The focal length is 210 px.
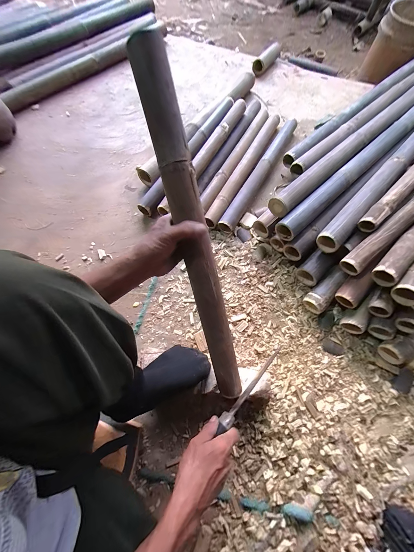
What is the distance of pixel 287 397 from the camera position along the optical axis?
53.5 cm

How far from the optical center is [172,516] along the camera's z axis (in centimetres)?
29.1

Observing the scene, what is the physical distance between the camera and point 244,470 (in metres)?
0.481

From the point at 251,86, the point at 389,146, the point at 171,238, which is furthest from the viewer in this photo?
the point at 251,86

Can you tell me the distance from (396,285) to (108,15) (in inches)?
73.27

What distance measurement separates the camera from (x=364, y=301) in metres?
0.560

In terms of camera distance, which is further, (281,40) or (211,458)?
(281,40)

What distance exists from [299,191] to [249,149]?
0.370m

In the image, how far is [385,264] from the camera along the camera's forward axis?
0.491m

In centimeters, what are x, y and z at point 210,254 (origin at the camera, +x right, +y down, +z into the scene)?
(0.6, -3.8, 37.3)

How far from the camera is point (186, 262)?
39.0cm

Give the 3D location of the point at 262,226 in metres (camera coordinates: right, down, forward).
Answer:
(0.181, -0.160, 0.680)

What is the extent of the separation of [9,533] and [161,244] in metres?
0.335

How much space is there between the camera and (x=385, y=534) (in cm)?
41.5

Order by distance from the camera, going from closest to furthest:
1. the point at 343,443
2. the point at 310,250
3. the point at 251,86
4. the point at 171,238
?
the point at 171,238 < the point at 343,443 < the point at 310,250 < the point at 251,86

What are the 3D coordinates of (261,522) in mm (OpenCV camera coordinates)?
(115, 521, 444)

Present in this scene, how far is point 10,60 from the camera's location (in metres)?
0.930

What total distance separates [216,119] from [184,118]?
0.711 ft

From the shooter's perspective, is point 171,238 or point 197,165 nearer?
point 171,238

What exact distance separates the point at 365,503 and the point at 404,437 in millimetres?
171

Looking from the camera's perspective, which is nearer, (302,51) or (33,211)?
(33,211)

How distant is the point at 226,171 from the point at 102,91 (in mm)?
802

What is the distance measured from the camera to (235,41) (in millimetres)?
1921
